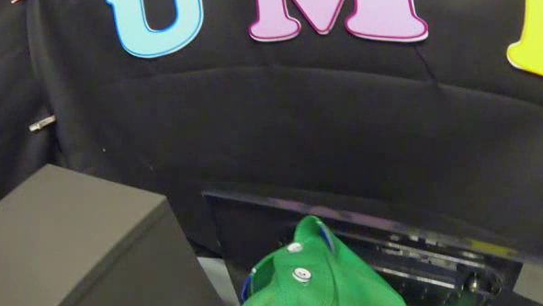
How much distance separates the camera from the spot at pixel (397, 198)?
71.7 cm
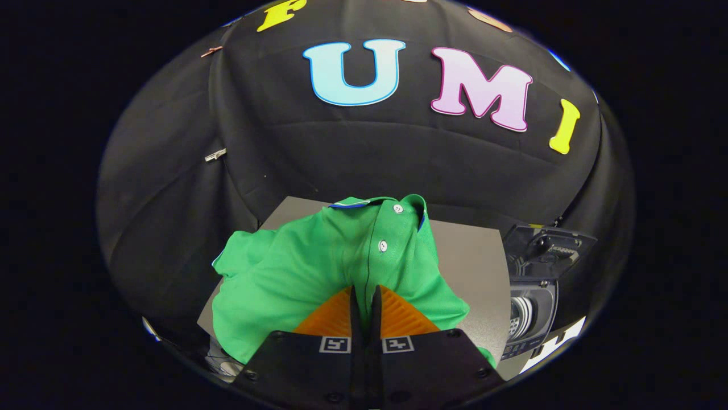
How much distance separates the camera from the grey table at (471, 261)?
22.1 cm
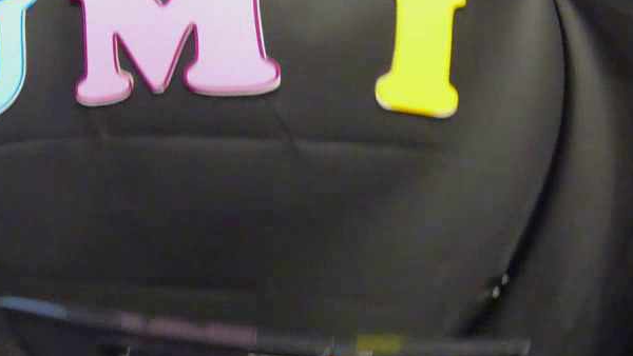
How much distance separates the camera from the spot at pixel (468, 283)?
77.0 cm
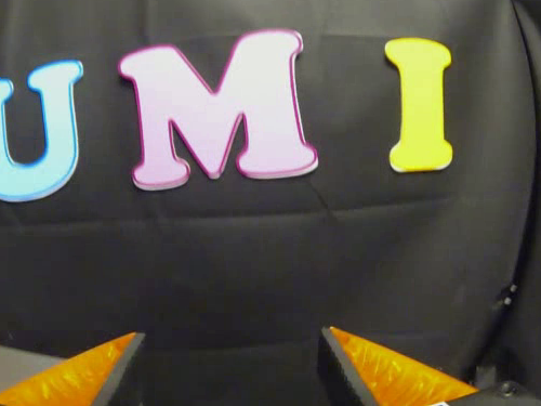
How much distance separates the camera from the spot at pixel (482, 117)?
68.6 cm
